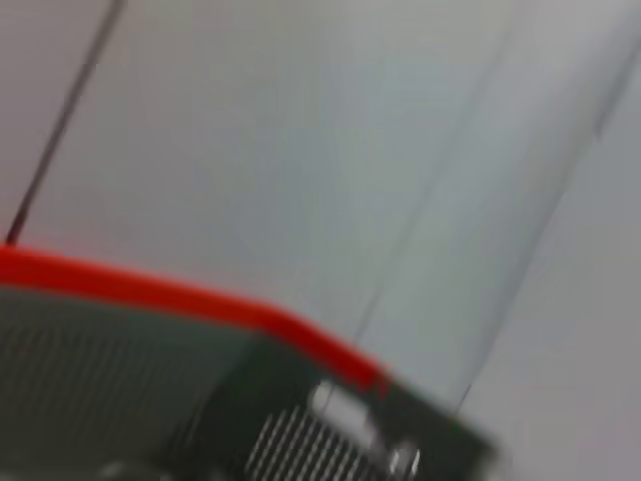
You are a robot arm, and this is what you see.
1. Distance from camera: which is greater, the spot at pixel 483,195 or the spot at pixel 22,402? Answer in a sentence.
The spot at pixel 483,195, it's more distant.
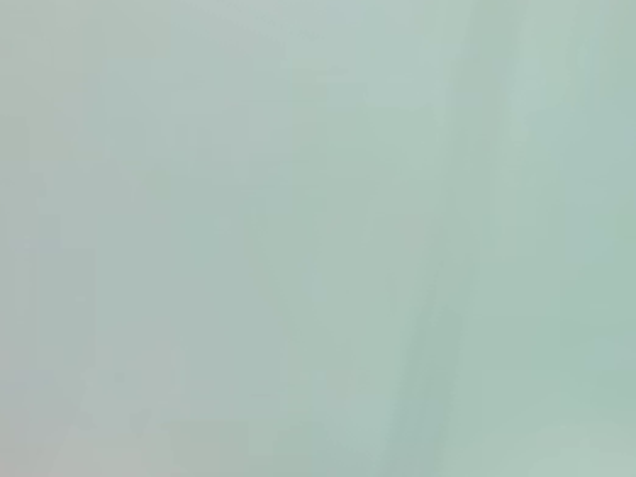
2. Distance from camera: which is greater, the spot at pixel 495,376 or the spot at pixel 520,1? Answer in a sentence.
The spot at pixel 495,376, it's more distant.
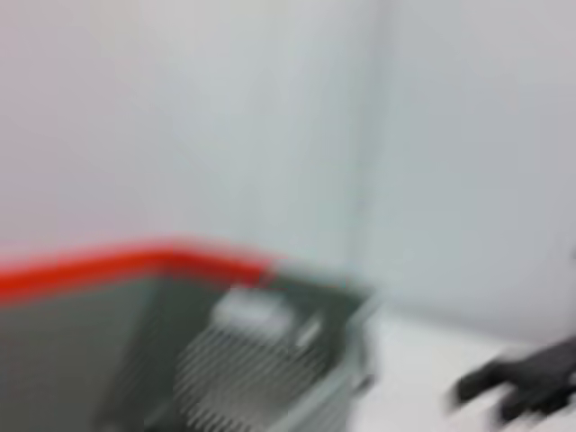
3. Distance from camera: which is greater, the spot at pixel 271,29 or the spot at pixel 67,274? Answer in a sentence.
The spot at pixel 271,29, it's more distant.
